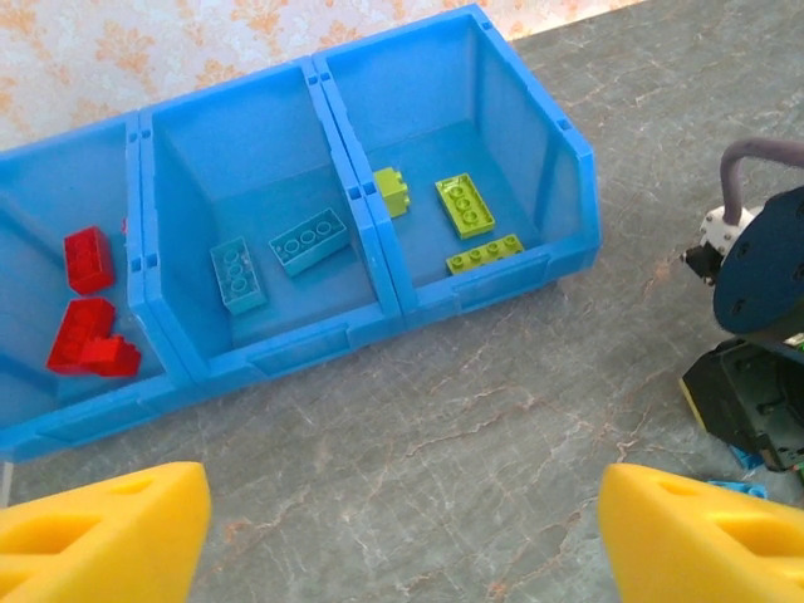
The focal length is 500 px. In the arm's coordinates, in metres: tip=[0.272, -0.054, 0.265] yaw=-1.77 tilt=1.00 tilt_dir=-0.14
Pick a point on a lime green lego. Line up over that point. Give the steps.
Lime green lego: at (465, 206)
Where the gripper would land: (445, 568)
Gap right in the image ≈ 0.033 m
Gap up in the image ≈ 0.285 m
Image right, in the arm's axes = (cos(yaw), sin(yaw)) = (cos(-1.77), sin(-1.77)) = (-0.198, -0.980)
Image up, in the arm's axes = (-sin(yaw), cos(yaw)) = (0.980, -0.198)
Move = gap right × image right + gap up × image up = 0.033 × (-0.198, -0.980) + 0.285 × (0.980, -0.198) = (0.273, -0.089) m
New position = tip + move = (0.272, -0.054) + (0.273, -0.089) = (0.545, -0.143) m
Length of the move = √(0.273² + (-0.089)²) = 0.287 m
Lined up to begin with (within 0.02 m)? 0.287 ≥ 0.02, so no
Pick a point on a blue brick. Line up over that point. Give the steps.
Blue brick: at (308, 244)
Where the gripper would land: (445, 568)
Gap right in the image ≈ -0.104 m
Gap up in the image ≈ 0.247 m
Image right, in the arm's axes = (cos(yaw), sin(yaw)) = (cos(-1.77), sin(-1.77)) = (-0.198, -0.980)
Image up, in the arm's axes = (-sin(yaw), cos(yaw)) = (0.980, -0.198)
Move = gap right × image right + gap up × image up = -0.104 × (-0.198, -0.980) + 0.247 × (0.980, -0.198) = (0.263, 0.053) m
New position = tip + move = (0.272, -0.054) + (0.263, 0.053) = (0.535, -0.001) m
Length of the move = √(0.263² + 0.053²) = 0.268 m
Lined up to begin with (within 0.02 m)? 0.268 ≥ 0.02, so no
